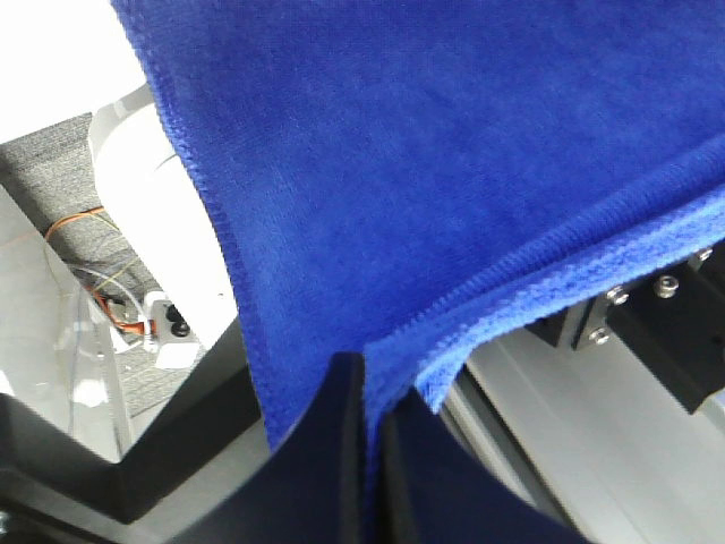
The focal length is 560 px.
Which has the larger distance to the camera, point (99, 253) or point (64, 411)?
Point (99, 253) is the more distant one.
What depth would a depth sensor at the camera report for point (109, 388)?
112.0 cm.
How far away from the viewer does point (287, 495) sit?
About 6.9 cm.
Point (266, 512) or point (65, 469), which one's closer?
Point (266, 512) is nearer the lens.
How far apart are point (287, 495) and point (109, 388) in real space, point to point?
Estimated: 118.7 cm.
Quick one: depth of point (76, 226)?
Roughly 111.5 cm from the viewpoint.
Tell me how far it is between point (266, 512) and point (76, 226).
That's roughly 118.8 cm.
